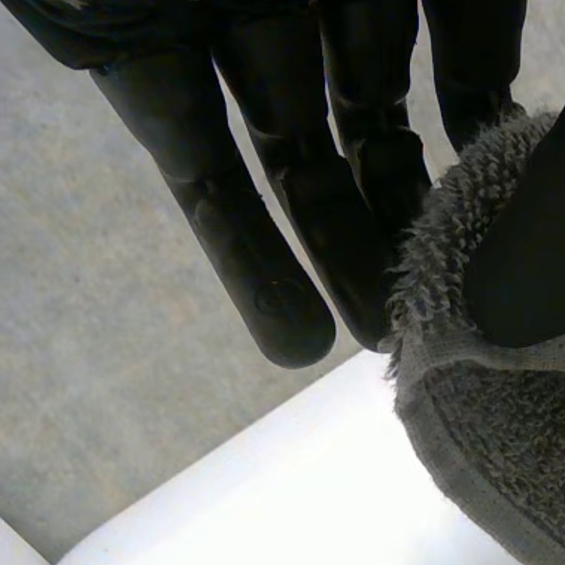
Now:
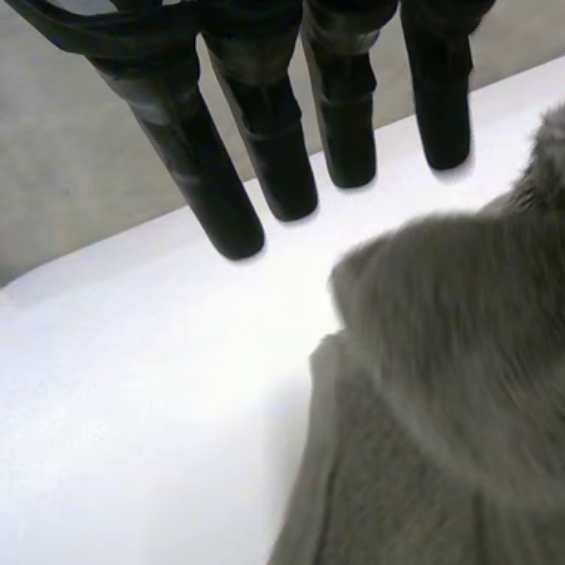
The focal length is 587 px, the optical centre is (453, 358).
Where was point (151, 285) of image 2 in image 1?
[216, 535]
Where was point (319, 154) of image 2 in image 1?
[357, 356]
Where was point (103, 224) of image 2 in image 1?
[153, 474]
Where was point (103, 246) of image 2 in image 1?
[156, 497]
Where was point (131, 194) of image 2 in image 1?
[178, 437]
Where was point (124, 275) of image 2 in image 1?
[184, 527]
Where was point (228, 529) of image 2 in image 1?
out of view
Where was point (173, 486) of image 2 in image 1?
out of view
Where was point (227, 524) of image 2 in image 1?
out of view
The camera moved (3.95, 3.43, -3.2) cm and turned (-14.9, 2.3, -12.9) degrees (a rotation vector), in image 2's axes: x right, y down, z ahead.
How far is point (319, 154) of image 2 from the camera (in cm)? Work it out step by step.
Same point in image 1: (357, 356)
Lens distortion: small
With the camera's turn undone = (357, 356) rotated by (14.9, -2.3, 12.9) degrees = (349, 175)
Shift in x = 349 - 319 = 30 px
Pixels from centre = 349 - 453 = -104 px
Depth = (focal length * move right - pixels from centre * move ahead) / shift = (587 * 3.95 - (-104) * (-3.2)) / 30 = (2318.65 - 332.8) / 30 = 1985.85 / 30 = 66.2 cm
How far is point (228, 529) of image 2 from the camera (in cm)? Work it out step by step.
Same point in image 1: out of view, so can't triangulate
Depth: about 22.9 cm
